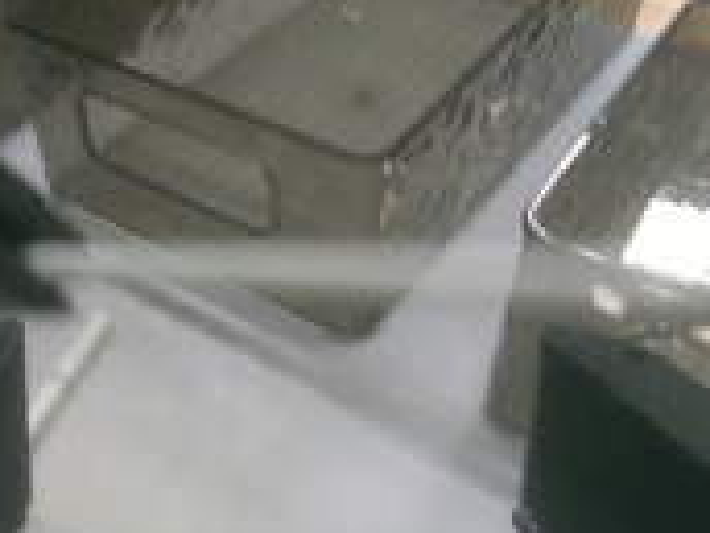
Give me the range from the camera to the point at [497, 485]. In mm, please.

271

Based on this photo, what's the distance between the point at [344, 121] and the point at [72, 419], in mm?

188

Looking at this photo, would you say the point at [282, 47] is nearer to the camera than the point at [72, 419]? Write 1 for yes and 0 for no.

0

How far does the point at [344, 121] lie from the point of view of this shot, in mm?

400

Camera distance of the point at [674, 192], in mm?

380

